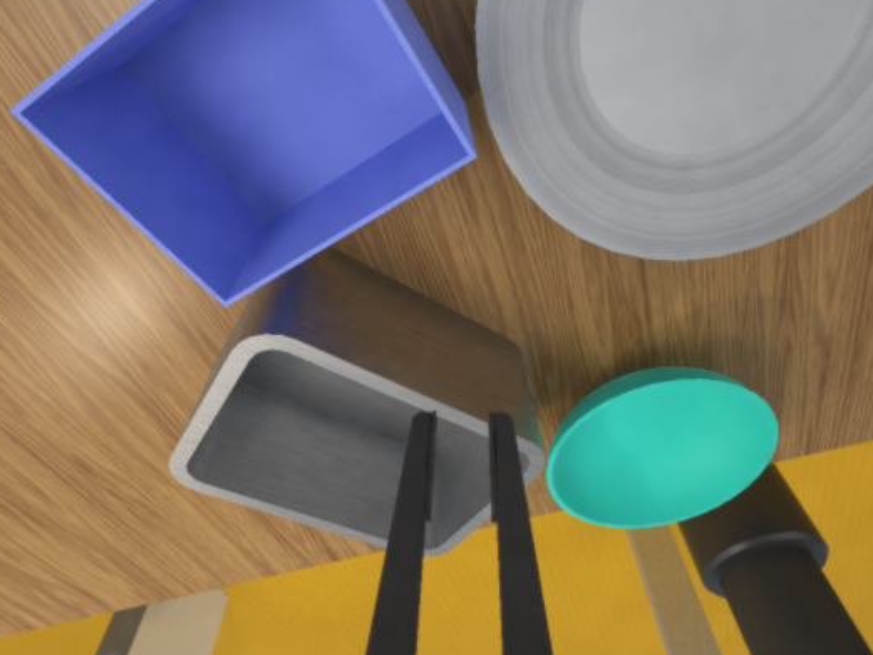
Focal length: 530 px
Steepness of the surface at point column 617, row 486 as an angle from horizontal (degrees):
46
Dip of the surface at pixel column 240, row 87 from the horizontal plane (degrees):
0
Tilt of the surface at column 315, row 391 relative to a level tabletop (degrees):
0
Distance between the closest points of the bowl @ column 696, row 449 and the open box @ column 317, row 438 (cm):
2.3
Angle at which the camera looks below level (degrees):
52
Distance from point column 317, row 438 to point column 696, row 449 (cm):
21.7
